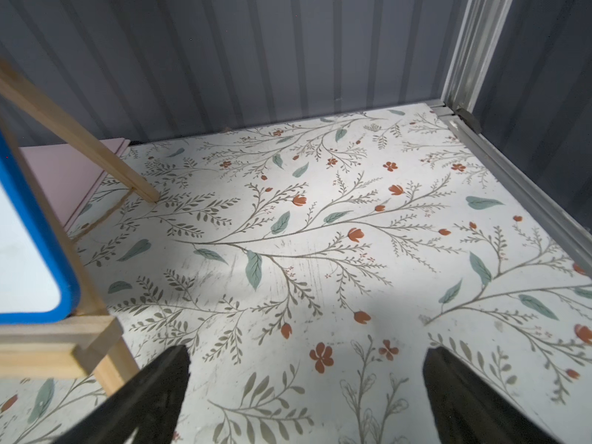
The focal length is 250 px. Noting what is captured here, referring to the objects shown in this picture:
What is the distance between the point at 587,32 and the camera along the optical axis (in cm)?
23.2

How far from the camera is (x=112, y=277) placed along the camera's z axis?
0.244 metres

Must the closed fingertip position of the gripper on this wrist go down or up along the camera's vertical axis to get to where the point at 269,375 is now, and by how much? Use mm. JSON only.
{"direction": "down", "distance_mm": 48}

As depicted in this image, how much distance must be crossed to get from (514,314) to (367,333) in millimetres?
108

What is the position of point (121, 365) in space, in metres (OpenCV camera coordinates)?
(-0.097, 0.075, 0.146)

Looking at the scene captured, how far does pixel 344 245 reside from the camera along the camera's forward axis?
9.13 inches

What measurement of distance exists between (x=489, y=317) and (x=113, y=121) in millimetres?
537

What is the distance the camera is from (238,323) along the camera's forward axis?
19.8cm

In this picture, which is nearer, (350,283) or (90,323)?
(90,323)

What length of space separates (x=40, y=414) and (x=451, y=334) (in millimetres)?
283

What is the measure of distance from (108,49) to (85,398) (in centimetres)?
38.4

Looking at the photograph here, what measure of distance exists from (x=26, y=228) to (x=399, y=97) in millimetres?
469

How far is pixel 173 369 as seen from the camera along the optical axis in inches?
3.50

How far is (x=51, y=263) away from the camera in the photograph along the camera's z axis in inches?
4.24

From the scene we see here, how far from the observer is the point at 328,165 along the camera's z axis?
12.45 inches

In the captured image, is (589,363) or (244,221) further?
(244,221)

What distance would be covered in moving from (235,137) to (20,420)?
33.7 centimetres

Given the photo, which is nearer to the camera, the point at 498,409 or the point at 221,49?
the point at 498,409

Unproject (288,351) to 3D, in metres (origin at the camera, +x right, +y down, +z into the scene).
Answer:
(-0.005, 0.086, 0.180)

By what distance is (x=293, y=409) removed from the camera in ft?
0.516

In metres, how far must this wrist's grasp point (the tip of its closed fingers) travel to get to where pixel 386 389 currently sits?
0.094

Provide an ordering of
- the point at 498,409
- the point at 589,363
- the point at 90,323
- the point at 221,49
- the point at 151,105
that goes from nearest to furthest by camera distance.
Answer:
the point at 498,409
the point at 90,323
the point at 589,363
the point at 221,49
the point at 151,105

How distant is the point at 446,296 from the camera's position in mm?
188

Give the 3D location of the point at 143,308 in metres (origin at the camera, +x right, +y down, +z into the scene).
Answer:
(-0.128, 0.067, 0.218)

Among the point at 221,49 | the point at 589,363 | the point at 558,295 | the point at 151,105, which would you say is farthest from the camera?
the point at 151,105

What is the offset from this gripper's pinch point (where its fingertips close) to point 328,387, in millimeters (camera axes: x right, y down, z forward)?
(15, 51, 66)

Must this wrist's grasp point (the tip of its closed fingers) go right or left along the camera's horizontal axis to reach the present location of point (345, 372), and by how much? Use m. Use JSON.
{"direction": "right", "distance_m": 0.028}
